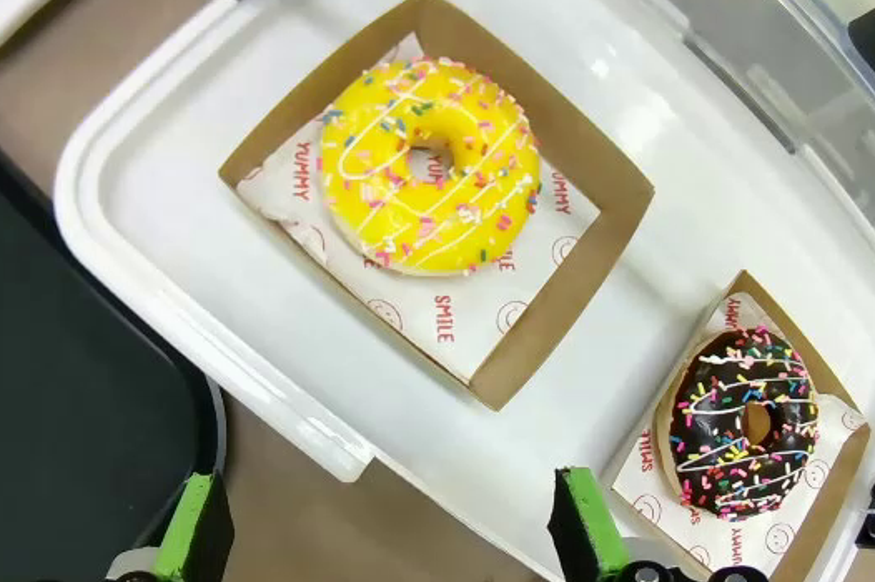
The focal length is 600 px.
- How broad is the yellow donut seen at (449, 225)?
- That'd be about 8.7 cm.
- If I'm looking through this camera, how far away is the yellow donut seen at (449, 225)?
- 22.8 cm or so.
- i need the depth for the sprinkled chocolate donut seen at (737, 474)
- Maybe 23.8 cm.
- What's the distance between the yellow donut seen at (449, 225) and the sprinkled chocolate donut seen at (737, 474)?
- It comes to 16.9 cm.
